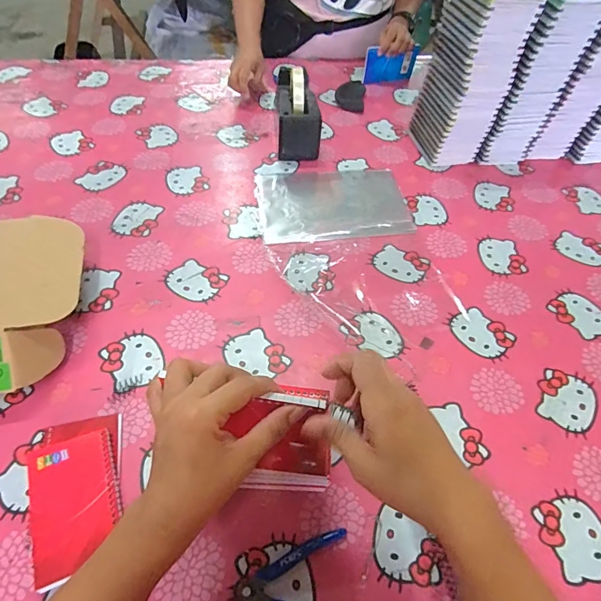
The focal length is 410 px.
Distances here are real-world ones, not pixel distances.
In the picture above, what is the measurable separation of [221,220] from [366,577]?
0.54 meters

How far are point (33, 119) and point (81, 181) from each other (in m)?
0.24

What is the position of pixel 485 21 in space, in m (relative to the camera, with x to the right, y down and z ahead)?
(0.275, -0.414, 0.613)

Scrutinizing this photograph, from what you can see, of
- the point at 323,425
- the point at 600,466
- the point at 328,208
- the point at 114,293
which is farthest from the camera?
the point at 328,208

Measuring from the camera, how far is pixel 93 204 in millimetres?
711

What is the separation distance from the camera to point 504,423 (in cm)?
51.3

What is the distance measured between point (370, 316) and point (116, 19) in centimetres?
202.5

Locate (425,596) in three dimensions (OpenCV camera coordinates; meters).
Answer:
(0.122, 0.290, 0.404)

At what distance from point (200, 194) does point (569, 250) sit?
2.115ft

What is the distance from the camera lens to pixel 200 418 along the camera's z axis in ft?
0.88

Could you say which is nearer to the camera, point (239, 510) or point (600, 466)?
point (239, 510)

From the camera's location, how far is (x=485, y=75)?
2.241 feet

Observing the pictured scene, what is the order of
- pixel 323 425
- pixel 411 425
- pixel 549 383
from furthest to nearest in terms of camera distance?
pixel 549 383 → pixel 323 425 → pixel 411 425

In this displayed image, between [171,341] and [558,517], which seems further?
[171,341]

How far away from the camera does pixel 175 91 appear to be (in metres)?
0.94

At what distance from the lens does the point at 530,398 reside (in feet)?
1.75

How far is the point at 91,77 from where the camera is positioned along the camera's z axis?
0.96 m

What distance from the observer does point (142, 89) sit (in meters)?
0.94

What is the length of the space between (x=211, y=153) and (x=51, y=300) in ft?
1.46

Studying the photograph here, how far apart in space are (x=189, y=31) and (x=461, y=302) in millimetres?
2177

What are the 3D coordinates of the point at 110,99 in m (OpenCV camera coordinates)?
(-0.425, -0.448, 0.922)

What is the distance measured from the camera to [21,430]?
476mm
